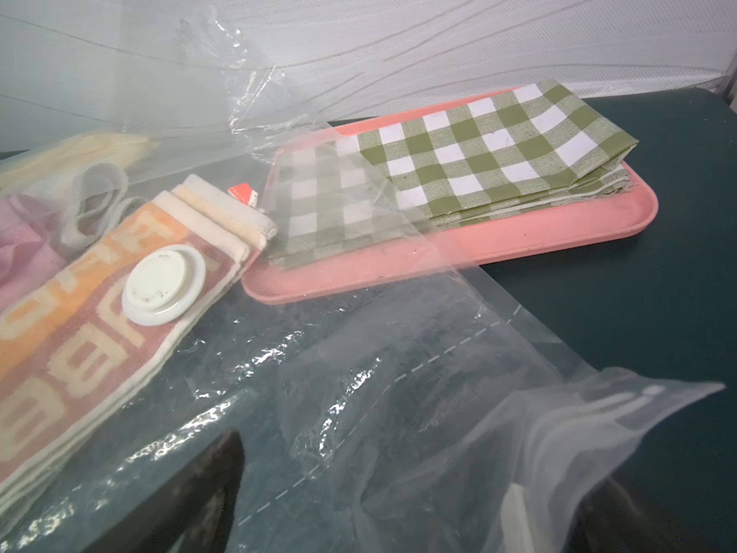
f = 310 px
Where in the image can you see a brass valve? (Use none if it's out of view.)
none
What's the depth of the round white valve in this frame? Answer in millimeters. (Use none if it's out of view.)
225 mm
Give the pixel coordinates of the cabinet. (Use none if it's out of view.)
none
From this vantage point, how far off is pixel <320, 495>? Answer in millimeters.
163 mm
